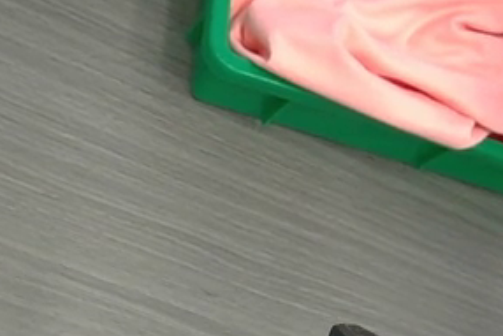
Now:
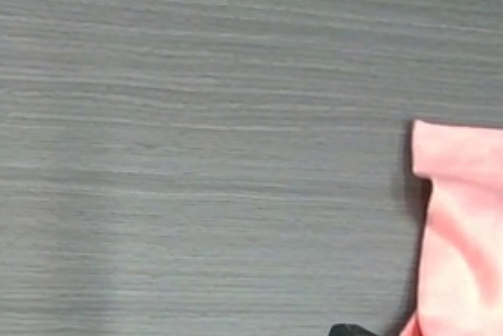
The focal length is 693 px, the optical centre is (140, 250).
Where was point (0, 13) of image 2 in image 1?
[116, 153]
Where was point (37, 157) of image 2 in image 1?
[117, 275]
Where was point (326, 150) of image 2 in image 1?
out of view
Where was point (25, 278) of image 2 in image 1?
out of view
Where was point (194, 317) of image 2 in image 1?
out of view
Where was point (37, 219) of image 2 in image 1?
[104, 326]
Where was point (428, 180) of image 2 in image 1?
out of view
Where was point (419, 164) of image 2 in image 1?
out of view
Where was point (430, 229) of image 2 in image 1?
out of view
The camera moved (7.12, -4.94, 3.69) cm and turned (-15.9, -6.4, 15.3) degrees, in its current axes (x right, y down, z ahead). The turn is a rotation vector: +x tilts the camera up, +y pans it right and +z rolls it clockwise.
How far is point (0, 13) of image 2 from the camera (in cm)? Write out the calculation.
In image 1: (116, 153)
Lens distortion: small
Corrected for the turn = (116, 153) rotated by (15.9, 6.4, -15.3) degrees = (140, -54)
Shift in x = 140 - 0 = 140 px
Pixels from centre = 140 - 140 = 0 px
Depth = (focal length * move right - pixels from centre * move ahead) / shift = (693 * 7.12 - 0 * 3.69) / 140 = (4934.16 - 0) / 140 = 4934.16 / 140 = 35.2 cm
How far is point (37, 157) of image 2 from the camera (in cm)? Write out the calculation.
In image 1: (117, 275)
Lens distortion: small
Corrected for the turn = (117, 275) rotated by (15.9, 6.4, -15.3) degrees = (176, 76)
Shift in x = 176 - 37 = 139 px
Pixels from centre = 176 - 140 = 36 px
Depth = (focal length * move right - pixels from centre * move ahead) / shift = (693 * 7.12 - 36 * 3.69) / 139 = (4934.16 - 132.84) / 139 = 4801.32 / 139 = 34.5 cm
